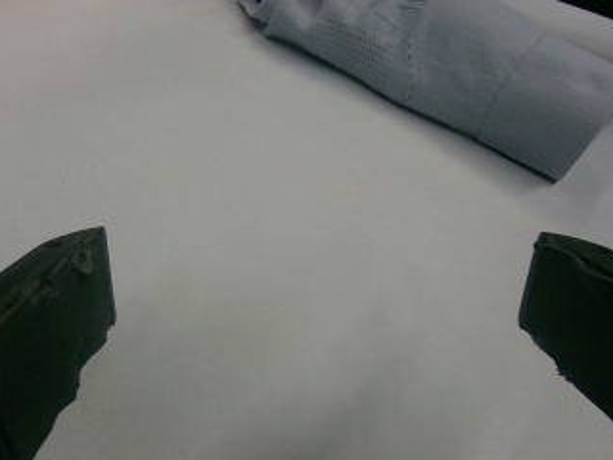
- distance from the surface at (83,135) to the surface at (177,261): 10.1 cm
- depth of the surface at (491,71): 25.9 cm
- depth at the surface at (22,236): 16.6 cm
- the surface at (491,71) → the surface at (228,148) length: 16.6 cm
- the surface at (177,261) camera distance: 17.4 cm
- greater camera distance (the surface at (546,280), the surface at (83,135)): the surface at (83,135)
